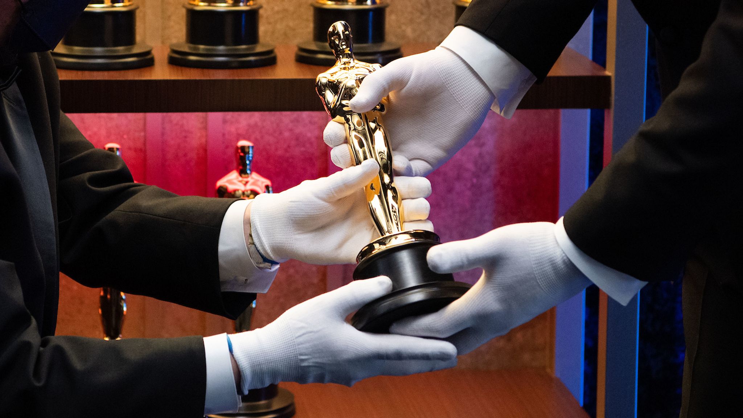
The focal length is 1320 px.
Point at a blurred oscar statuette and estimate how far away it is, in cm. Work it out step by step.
Position in the image: (382, 202)
Endpoints: (333, 24), (414, 314)
Span in the image = sqrt((414 - 333)**2 + (314 - 24)**2) = 301 px
Physical span ~ 32.6 cm
Distance from the camera = focal length * physical span / span in the image = 1320 * 32.6 / 301 = 143.0 cm
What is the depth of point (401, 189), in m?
1.527
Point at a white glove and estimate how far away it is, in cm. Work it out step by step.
Position in the image: (332, 344)
Endpoints: (234, 348), (450, 344)
Span in the image = sqrt((450 - 234)**2 + (348 - 344)**2) = 216 px
Physical span ~ 22.3 cm
Distance from the camera = focal length * physical span / span in the image = 1320 * 22.3 / 216 = 136.3 cm
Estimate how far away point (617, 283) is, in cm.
131.5
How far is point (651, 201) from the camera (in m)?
1.261
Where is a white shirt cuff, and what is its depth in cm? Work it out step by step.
Position in the image: (492, 68)
Endpoints: (454, 27), (521, 98)
Span in the image = sqrt((521 - 454)**2 + (98 - 27)**2) = 98 px
Physical span ~ 11.7 cm
Distance from the camera = focal length * physical span / span in the image = 1320 * 11.7 / 98 = 157.6 cm
